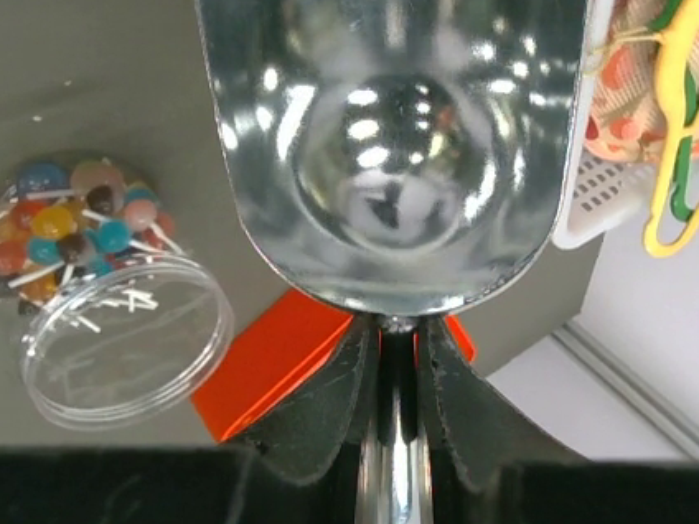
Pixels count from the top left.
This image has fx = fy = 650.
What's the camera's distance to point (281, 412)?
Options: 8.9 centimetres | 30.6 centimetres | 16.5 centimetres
8.9 centimetres
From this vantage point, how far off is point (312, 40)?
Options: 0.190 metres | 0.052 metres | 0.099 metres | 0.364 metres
0.099 metres
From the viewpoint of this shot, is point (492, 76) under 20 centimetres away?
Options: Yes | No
Yes
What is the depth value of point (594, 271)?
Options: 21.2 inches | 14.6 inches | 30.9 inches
30.9 inches
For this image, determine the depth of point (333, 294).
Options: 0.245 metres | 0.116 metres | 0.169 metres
0.116 metres
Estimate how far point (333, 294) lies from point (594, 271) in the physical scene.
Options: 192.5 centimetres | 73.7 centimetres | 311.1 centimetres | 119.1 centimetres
73.7 centimetres
